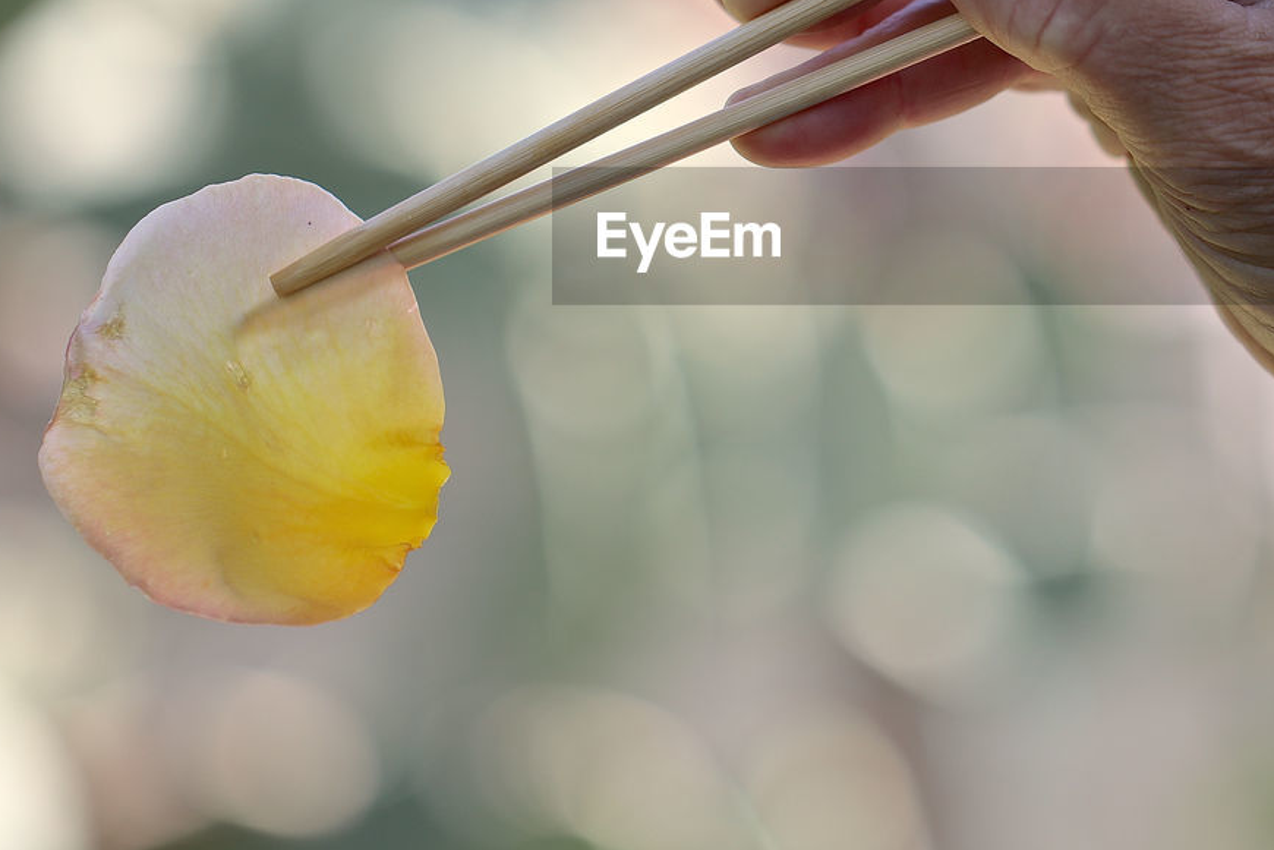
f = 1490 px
Q1. How wide is the yellow petal at 249,412, for grasping purposes? [metres] Digits only.
A1. 0.066

Q2. Please report the distance between the lens and the yellow petal at 249,412. [metres] Digits only.
A2. 0.241

